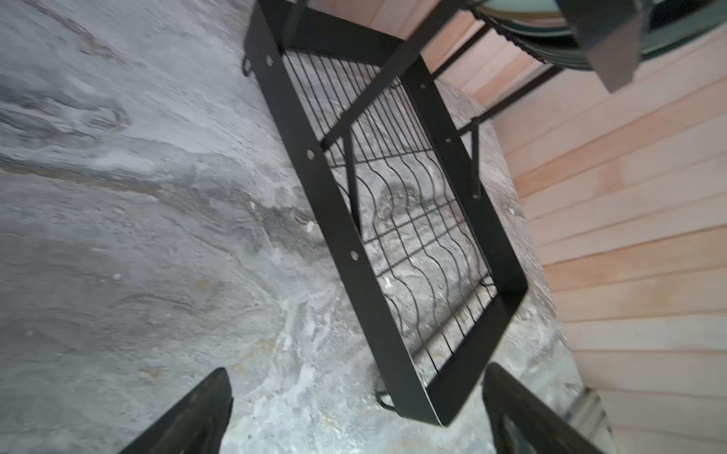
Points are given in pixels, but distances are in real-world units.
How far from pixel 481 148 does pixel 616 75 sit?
50.6 centimetres

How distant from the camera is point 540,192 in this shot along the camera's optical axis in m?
0.698

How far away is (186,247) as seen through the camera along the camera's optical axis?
0.207 metres

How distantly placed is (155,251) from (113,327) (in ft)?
0.172

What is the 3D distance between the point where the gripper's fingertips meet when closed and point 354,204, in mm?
147

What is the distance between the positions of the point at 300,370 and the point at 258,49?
0.289m

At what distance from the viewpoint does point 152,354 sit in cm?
17.6

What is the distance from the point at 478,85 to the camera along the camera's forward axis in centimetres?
69.1

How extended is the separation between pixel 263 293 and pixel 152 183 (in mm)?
123

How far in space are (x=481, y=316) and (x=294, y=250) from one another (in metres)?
0.278

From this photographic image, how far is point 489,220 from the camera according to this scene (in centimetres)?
40.9

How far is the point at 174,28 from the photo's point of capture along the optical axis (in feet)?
0.846

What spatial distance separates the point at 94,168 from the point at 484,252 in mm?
480

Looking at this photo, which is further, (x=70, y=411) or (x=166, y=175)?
(x=166, y=175)

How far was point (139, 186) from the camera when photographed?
201 mm

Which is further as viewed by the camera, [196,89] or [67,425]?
[196,89]

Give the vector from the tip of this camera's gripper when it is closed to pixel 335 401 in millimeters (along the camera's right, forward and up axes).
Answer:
(-19, 145, -95)

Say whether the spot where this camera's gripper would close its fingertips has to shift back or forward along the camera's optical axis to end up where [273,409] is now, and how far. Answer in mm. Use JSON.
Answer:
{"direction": "forward", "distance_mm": 114}

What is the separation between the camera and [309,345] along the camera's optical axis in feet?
0.789

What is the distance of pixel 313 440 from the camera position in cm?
21.8

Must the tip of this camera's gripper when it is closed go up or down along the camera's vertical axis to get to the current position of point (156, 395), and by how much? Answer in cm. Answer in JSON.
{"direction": "down", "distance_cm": 5.1}

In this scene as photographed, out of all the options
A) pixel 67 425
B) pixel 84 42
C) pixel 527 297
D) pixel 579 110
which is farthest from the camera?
pixel 579 110

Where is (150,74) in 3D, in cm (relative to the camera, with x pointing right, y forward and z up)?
(-18.6, 23.1, 13.6)

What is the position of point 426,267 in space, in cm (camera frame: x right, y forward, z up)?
(10.2, 37.2, -4.6)

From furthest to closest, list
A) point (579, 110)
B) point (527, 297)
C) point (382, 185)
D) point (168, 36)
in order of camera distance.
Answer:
point (579, 110), point (527, 297), point (382, 185), point (168, 36)

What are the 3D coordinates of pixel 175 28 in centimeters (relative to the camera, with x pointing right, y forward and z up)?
(-18.3, 25.8, 19.5)

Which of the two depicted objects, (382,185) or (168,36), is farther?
(382,185)
